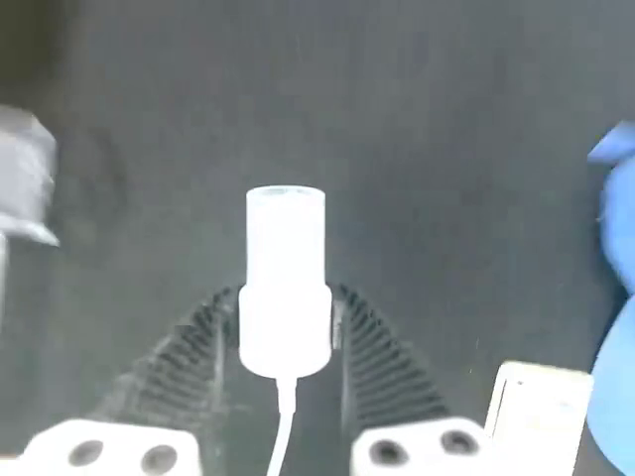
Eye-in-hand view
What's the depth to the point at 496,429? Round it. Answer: 27 cm.
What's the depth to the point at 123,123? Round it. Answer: 19 cm.
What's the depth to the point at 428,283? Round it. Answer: 24 cm.
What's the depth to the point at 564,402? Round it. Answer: 28 cm.
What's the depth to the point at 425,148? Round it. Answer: 23 cm.
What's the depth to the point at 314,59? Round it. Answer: 20 cm.
